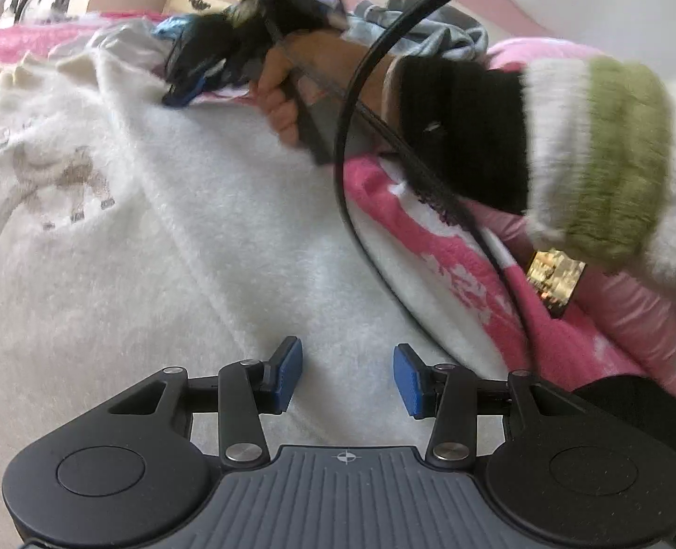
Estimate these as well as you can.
closer to camera: the cream fleece sweater at (182, 241) or the spot at (214, 340)?

The spot at (214, 340)

closer to camera: the pink blanket at (445, 260) or the stitched reindeer at (56, 180)?

The stitched reindeer

closer to camera: the spot at (407, 179) or the spot at (341, 325)?

The spot at (341, 325)

closer to camera: the spot at (540, 11) or the spot at (125, 58)?

The spot at (125, 58)

closer to camera: the spot at (135, 178) or the spot at (594, 328)?

The spot at (135, 178)

The spot at (125, 58) to the cream fleece sweater at (182, 241), how far, in cm?

Roughly 33.4cm

